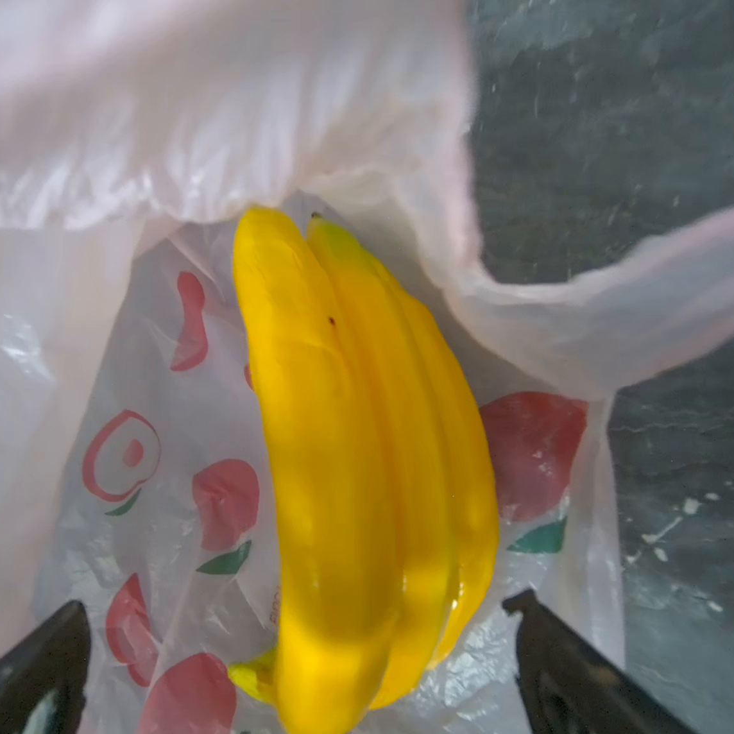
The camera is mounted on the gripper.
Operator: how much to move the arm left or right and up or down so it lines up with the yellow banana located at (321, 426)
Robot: Right: 2 mm, up: 25 mm
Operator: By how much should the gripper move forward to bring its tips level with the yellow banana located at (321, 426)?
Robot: 35 mm
